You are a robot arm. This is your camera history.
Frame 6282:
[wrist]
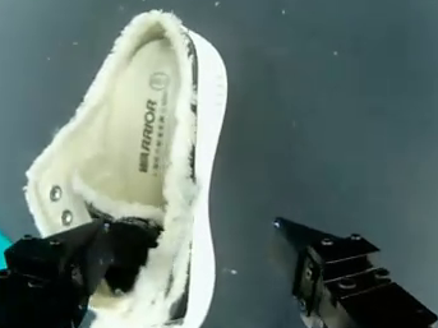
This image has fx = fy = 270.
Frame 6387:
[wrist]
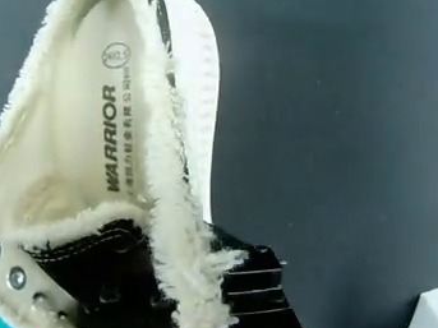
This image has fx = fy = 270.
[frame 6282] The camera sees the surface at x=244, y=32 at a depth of 7.1 inches.
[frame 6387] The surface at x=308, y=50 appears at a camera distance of 5.7 inches.
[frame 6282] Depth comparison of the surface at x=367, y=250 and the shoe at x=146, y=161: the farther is the shoe at x=146, y=161.
